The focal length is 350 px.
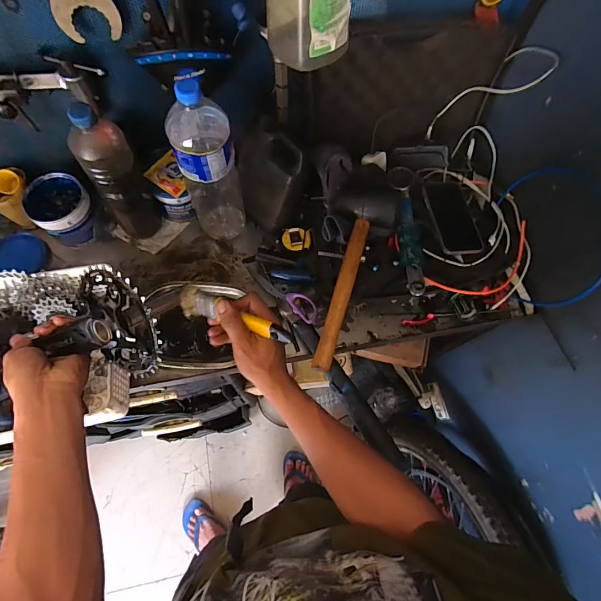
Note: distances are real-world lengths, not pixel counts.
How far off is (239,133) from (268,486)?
1.178m

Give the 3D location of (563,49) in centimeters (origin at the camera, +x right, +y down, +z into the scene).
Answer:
(40.0, -38.1, 53.3)

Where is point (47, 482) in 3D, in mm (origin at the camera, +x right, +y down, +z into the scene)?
(-240, 173, 332)

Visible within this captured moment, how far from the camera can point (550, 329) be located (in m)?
0.648

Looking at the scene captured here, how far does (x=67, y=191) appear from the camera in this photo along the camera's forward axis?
659 mm

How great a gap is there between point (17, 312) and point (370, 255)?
0.607 m

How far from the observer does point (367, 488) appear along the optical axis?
404 mm

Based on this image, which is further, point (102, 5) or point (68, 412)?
point (102, 5)

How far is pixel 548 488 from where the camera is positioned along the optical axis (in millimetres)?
719

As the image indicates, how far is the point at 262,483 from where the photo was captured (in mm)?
1282

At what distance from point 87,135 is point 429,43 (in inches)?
20.65

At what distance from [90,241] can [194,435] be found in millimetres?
782

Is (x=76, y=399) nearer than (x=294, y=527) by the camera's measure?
Yes

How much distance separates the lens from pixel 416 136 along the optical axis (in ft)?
2.191

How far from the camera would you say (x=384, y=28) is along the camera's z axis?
535 mm

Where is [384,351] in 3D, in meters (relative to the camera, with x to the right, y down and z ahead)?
(0.244, 0.148, 1.016)

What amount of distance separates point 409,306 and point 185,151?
46.3 cm

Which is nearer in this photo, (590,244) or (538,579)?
(538,579)

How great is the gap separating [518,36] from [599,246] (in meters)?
0.375

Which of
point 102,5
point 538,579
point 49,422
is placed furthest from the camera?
point 102,5

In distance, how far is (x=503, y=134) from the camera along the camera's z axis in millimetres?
658

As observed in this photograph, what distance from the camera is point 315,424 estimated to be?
1.440 feet

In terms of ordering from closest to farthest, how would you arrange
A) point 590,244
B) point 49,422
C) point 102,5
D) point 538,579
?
point 538,579
point 49,422
point 102,5
point 590,244
